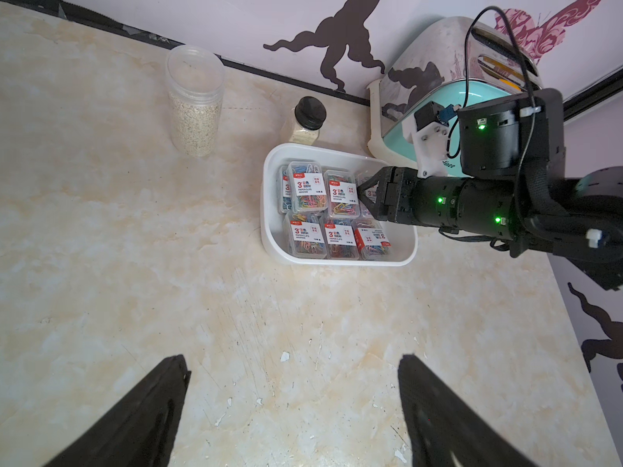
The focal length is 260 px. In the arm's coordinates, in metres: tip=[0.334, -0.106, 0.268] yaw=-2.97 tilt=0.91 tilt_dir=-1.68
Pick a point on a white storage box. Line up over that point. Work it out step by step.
White storage box: pixel (332, 159)
Spot straight below the gripper: (216, 352)
Error right in the image ~ 0.144 m
Error up in the image ~ 0.254 m
Image right, in the arm's axes = (cos(yaw), sin(yaw)) = (cos(-2.97), sin(-2.97)) = (-0.985, -0.171)
Image up, in the arm's axes = (-sin(yaw), cos(yaw)) = (0.171, -0.985)
Move = error right * image right + error up * image up = 0.144 * (-0.985, -0.171) + 0.254 * (0.171, -0.985) = (-0.098, -0.275) m
Target = tip + move = (0.334, -0.106) + (-0.098, -0.275) = (0.236, -0.381) m
Length of the move = sqrt((-0.098)**2 + (-0.275)**2) = 0.292 m
Already lined up (within 0.02 m)? 0.292 >= 0.02, so no
